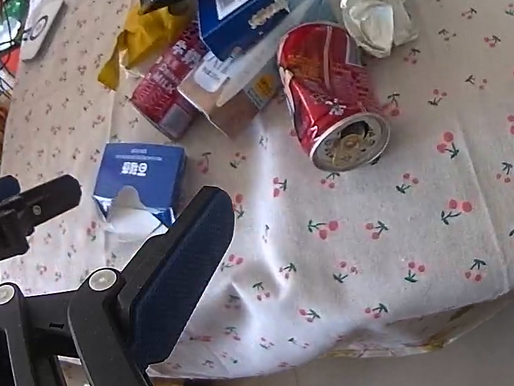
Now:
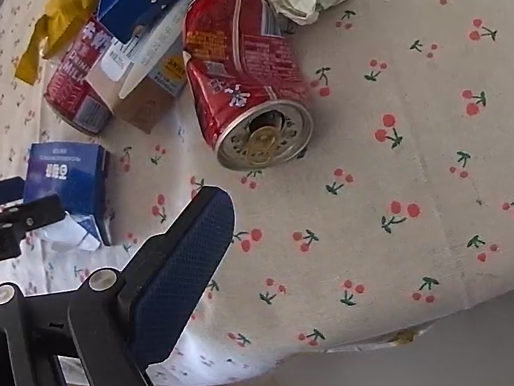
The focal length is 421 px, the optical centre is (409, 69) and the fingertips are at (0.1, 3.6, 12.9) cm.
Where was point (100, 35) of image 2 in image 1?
[191, 52]
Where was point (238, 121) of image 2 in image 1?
[334, 128]
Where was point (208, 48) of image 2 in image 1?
[306, 70]
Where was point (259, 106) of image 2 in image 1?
[351, 117]
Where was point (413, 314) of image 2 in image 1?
[464, 291]
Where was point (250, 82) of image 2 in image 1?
[343, 98]
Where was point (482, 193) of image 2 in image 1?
out of view
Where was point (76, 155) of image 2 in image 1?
[158, 155]
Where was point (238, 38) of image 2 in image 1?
[328, 64]
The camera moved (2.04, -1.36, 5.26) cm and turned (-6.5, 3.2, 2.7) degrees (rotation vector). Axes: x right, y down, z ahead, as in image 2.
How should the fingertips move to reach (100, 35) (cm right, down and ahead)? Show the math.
Match in image 1: (191, 52)
Lens distortion: too large to triangulate
Depth by eye ≈ 21.5 cm
Right of the camera ≈ -19.7 cm
Down from the camera ≈ -2.2 cm
From the fingertips = (right, down, depth) − fingertips = (-19.7, -2.2, 21.5) − (0.1, 3.6, 12.9) = (-19.8, -5.8, 8.6) cm
Between the fingers? no
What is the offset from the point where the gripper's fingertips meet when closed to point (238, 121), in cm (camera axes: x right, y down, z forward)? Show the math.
Match in image 1: (334, 128)
Lens distortion: too large to triangulate
Depth by eye ≈ 15.9 cm
Right of the camera ≈ -6.9 cm
Down from the camera ≈ 2.1 cm
From the fingertips = (right, down, depth) − fingertips = (-6.9, 2.1, 15.9) − (0.1, 3.6, 12.9) = (-7.0, -1.5, 3.0) cm
Between the fingers? no
